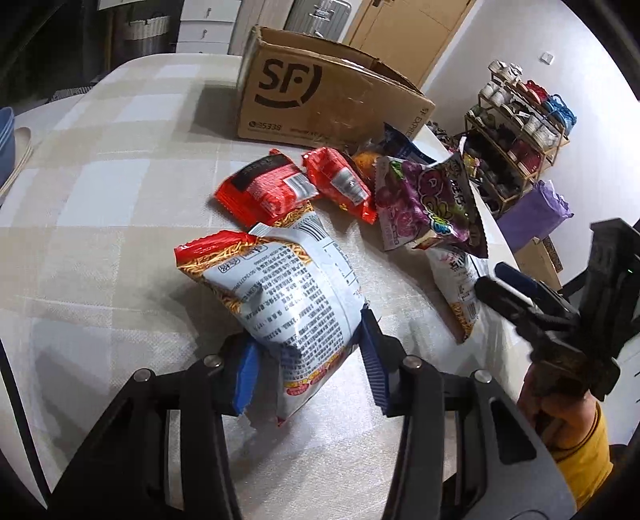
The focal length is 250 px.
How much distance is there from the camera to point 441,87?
2217 mm

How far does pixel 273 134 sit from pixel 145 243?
167mm

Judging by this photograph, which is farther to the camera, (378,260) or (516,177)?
(516,177)

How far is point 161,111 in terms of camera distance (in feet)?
0.736

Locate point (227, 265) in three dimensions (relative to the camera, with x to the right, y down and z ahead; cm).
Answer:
(-3.3, 0.5, 8.8)

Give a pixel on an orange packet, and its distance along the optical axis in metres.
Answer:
[366, 159], 0.235 metres

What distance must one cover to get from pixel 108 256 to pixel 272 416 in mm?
151

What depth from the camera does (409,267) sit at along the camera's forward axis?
0.214m

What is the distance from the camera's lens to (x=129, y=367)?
0.330 feet

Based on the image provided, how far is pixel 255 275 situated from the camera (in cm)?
8.7

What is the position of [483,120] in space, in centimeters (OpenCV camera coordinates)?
(155.2, -122.7, 165.3)

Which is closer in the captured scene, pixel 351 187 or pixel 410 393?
pixel 410 393

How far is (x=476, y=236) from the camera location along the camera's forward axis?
0.575 feet

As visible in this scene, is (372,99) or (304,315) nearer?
(304,315)

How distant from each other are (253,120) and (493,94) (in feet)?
8.180

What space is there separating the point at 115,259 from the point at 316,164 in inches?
6.91

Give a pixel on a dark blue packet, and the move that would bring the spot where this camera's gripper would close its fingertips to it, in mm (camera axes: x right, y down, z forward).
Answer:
[400, 140], offset (92, -157, 108)

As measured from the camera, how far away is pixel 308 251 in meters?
0.103

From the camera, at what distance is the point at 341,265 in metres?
0.112
